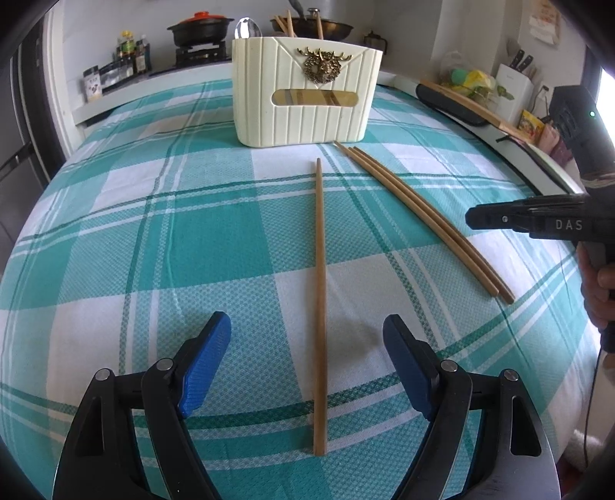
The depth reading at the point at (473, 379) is 6.1 cm.
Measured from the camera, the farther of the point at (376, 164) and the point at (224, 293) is the point at (376, 164).
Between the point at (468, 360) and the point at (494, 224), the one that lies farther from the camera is the point at (494, 224).
